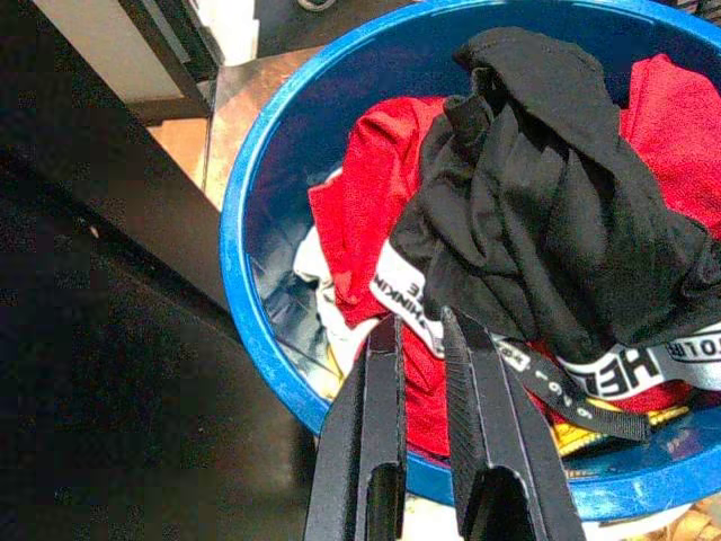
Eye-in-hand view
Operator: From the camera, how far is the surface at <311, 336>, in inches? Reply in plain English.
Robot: Approximately 12.1 inches.
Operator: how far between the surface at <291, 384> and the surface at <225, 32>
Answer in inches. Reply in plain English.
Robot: Just about 42.8 inches.
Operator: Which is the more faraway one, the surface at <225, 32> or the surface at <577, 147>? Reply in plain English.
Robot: I think the surface at <225, 32>.
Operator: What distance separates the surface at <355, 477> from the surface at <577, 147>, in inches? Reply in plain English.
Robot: My estimate is 7.1 inches.
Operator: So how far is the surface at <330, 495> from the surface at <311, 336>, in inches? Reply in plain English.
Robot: They're about 9.6 inches apart.
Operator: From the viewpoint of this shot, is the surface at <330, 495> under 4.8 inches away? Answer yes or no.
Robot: yes
